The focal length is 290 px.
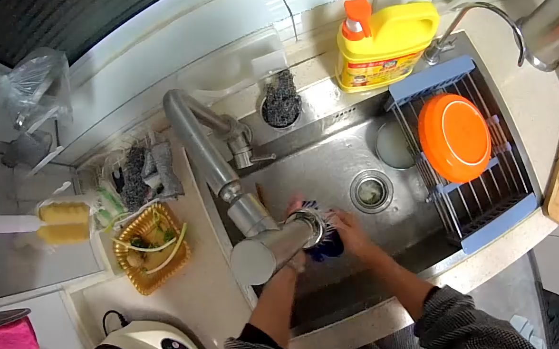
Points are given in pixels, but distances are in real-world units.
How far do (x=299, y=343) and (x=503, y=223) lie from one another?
49.3 centimetres

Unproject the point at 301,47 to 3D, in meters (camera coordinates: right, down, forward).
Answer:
(0.035, -0.239, 0.516)

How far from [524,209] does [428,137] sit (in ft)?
0.944

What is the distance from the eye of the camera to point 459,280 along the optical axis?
1.552ft

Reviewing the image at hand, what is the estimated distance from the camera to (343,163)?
72.8 cm

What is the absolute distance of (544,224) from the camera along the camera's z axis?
44.5cm

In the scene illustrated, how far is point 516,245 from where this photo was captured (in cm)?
45.7

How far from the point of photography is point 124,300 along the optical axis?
564 millimetres

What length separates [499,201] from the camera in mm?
538

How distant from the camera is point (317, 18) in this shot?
446 mm

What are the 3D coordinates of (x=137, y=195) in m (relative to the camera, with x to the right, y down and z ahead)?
(-0.280, 0.043, 0.522)

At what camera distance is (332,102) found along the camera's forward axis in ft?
1.842

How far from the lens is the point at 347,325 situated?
51.1cm

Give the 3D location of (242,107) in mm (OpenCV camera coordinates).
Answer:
(-76, -132, 569)
